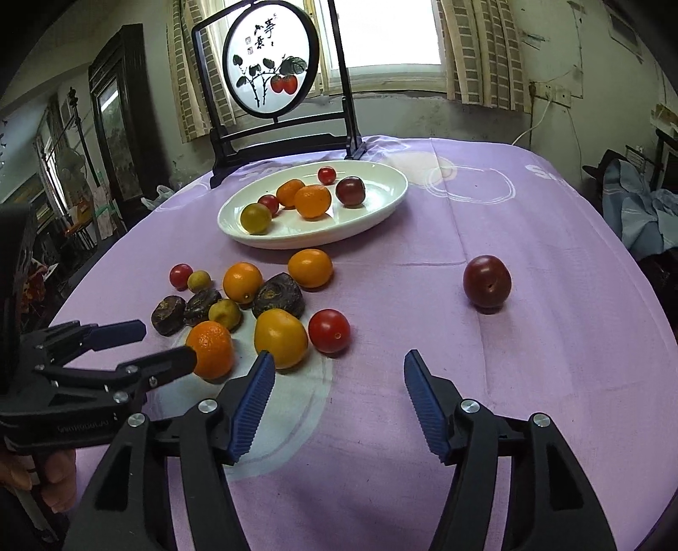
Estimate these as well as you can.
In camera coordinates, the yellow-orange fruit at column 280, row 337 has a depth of 161 millimeters.
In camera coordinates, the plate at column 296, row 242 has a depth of 244 millimeters.
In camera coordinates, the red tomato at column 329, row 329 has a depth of 169 millimeters.
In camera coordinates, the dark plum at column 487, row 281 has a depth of 170 millimeters.
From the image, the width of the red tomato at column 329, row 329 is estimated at 28 millimeters.
